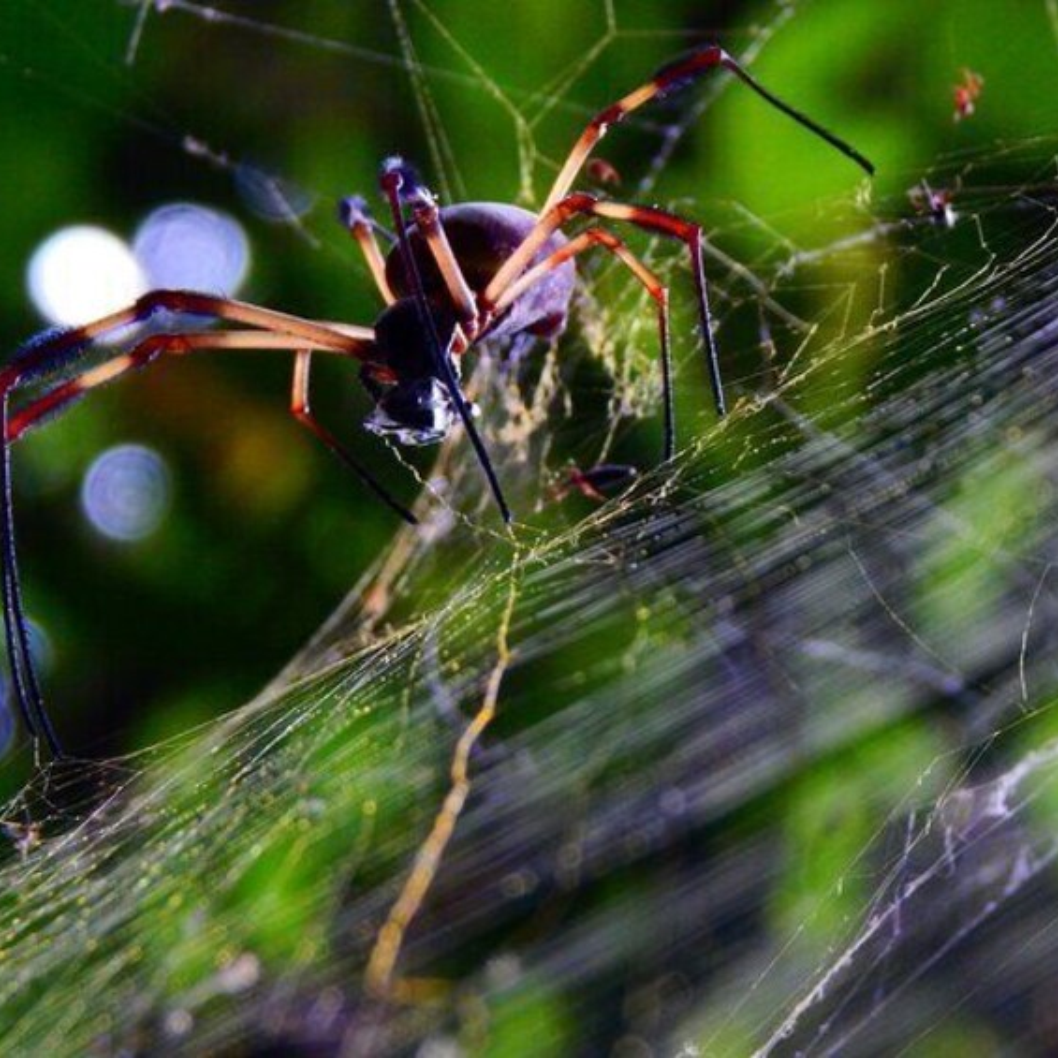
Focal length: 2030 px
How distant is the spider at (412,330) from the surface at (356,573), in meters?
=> 0.033
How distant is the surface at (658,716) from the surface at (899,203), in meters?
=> 0.067
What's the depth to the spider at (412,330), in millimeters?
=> 213
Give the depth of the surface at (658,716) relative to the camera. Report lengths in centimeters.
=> 20.7
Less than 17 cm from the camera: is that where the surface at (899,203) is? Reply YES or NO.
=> NO
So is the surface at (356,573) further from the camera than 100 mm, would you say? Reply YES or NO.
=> YES
